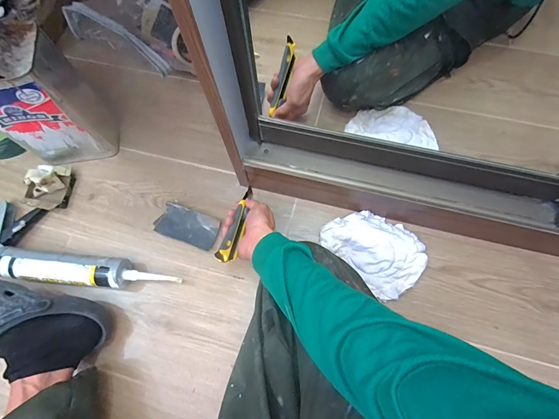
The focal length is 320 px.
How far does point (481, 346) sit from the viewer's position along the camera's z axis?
20.86 inches

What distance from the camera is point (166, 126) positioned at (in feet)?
2.293

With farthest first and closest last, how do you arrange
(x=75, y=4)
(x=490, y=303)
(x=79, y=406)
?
(x=75, y=4)
(x=490, y=303)
(x=79, y=406)

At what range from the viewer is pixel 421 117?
667 millimetres

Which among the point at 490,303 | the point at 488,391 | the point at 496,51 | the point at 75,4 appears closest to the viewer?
the point at 488,391

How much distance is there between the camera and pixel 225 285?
22.70 inches

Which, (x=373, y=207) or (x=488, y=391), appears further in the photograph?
(x=373, y=207)

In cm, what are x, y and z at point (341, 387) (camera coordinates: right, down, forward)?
(6.1, 17.8, 31.8)

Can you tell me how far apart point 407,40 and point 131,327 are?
2.306 ft

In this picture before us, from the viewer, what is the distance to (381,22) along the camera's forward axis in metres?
0.528

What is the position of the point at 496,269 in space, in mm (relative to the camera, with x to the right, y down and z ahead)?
(383, 106, 565)

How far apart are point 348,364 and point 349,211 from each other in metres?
0.334

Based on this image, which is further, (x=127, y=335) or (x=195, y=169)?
(x=195, y=169)

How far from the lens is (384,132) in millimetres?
644

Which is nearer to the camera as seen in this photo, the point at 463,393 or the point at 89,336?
the point at 463,393

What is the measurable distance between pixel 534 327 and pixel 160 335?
24.97 inches

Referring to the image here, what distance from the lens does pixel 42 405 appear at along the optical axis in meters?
0.408

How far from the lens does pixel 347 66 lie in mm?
574

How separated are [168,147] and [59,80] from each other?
0.713 ft

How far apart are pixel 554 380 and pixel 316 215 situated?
1.514 feet

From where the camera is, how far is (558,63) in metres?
0.697

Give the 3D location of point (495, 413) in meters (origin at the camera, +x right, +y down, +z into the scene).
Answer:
(0.138, 0.131, 0.204)

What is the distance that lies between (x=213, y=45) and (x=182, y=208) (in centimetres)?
35.0
